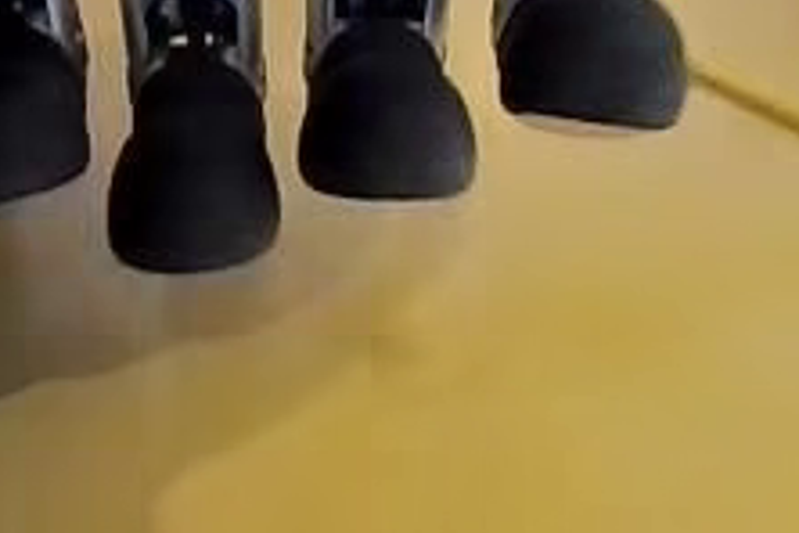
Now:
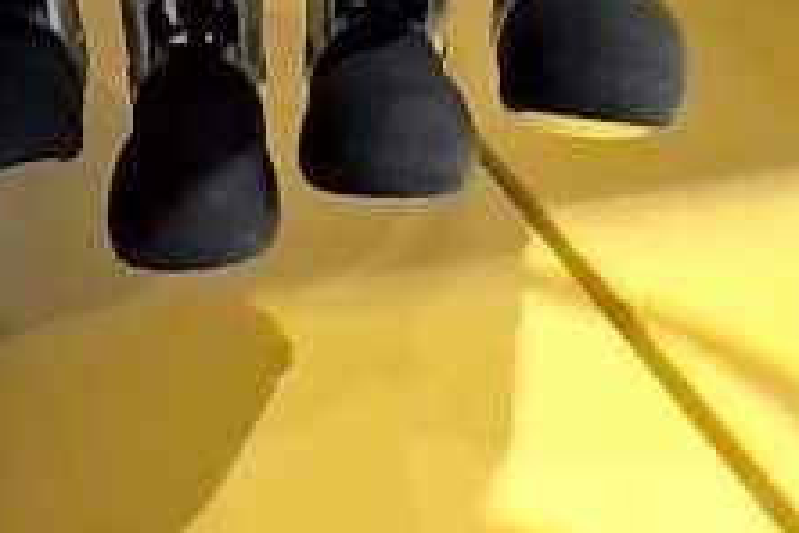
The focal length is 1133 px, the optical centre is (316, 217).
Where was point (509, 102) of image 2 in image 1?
on the gripper
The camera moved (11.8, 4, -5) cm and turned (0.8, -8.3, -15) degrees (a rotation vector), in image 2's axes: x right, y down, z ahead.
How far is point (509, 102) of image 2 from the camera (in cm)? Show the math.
In image 1: it moves with the camera, so can't triangulate
Estimated depth ~ 10.9 cm
